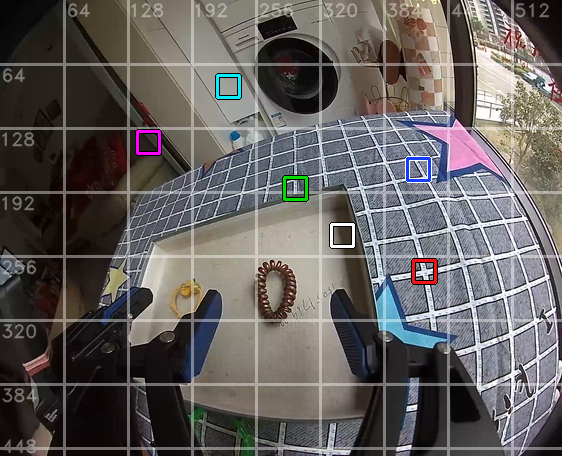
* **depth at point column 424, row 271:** 6.3 inches.
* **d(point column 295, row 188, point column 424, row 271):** 7.5 inches.
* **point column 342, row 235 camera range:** 8.4 inches.
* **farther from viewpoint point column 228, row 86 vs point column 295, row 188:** Point column 228, row 86.
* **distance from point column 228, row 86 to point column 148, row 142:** 25.0 inches.
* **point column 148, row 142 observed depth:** 45.4 inches.
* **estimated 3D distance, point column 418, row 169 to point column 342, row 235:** 5.5 inches.
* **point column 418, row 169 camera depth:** 8.6 inches.
